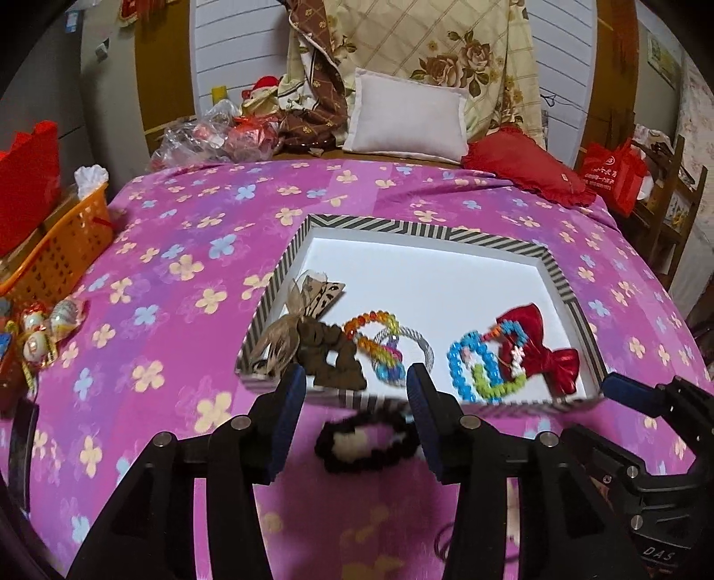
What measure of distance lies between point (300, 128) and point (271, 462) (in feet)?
2.848

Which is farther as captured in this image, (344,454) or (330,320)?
(330,320)

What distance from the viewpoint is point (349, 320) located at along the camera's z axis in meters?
0.257

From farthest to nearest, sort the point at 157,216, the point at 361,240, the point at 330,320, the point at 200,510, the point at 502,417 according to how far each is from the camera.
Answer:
1. the point at 157,216
2. the point at 361,240
3. the point at 330,320
4. the point at 502,417
5. the point at 200,510

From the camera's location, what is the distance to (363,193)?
426mm

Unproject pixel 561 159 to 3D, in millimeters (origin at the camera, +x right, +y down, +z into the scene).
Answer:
(960, -662, 896)

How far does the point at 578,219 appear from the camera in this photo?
1.590 ft

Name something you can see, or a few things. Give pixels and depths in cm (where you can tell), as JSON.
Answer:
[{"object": "brown scrunchie", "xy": [333, 357], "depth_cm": 21.8}, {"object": "orange bead bracelet", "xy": [371, 326]}, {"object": "red cushion", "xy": [527, 165], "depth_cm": 57.9}, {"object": "red bow", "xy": [536, 348], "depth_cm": 21.1}, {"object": "white pillow", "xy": [408, 116], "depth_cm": 72.1}, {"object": "orange basket", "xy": [63, 250]}]

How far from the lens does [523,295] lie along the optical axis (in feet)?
0.952

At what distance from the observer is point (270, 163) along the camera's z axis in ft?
1.964

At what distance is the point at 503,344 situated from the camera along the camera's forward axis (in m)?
0.228

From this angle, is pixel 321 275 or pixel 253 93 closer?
pixel 321 275

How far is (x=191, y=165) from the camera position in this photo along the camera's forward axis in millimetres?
603

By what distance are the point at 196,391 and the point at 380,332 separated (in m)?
0.174

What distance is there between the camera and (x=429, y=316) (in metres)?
0.264

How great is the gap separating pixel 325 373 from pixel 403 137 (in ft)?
2.562

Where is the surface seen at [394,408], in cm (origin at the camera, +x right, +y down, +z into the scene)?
(2.6, 7.6, 17.9)

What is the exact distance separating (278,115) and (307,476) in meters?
0.961
